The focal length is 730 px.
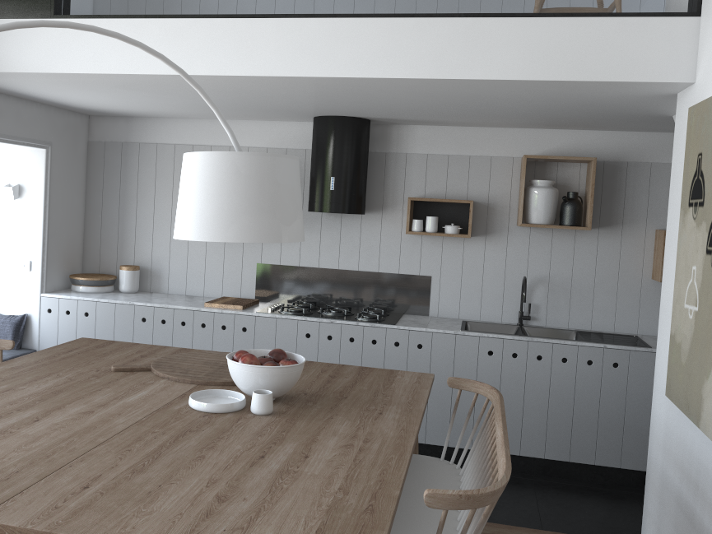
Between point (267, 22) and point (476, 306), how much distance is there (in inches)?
106

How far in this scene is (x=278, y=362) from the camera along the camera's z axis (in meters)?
2.93

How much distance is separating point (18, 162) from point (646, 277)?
4.61 m

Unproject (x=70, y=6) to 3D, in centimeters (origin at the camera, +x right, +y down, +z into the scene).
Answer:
(-154, -141, 380)

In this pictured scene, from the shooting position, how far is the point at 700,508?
9.29 ft

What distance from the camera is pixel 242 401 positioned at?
8.88ft

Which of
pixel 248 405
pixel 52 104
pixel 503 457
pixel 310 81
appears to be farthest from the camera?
pixel 52 104

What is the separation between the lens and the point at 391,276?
5446mm

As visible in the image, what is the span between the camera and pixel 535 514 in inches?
165

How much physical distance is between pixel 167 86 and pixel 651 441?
315cm

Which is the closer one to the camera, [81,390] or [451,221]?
[81,390]

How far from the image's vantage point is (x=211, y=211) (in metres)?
2.29

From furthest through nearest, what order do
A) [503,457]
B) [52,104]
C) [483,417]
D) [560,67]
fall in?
[52,104] → [483,417] → [560,67] → [503,457]

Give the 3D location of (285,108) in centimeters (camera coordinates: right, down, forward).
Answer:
(-47, -105, 475)

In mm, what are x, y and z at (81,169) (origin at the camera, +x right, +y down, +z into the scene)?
(-2218, -782, 5727)

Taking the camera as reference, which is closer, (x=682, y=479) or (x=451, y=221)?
(x=682, y=479)

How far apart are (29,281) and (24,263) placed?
5.5 inches

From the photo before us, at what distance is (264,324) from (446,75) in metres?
2.34

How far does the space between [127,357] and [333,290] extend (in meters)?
2.30

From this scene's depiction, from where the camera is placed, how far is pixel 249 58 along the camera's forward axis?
357 centimetres

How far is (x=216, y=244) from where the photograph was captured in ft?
18.6

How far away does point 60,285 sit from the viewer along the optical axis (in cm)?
558

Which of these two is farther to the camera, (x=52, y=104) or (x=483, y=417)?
(x=52, y=104)
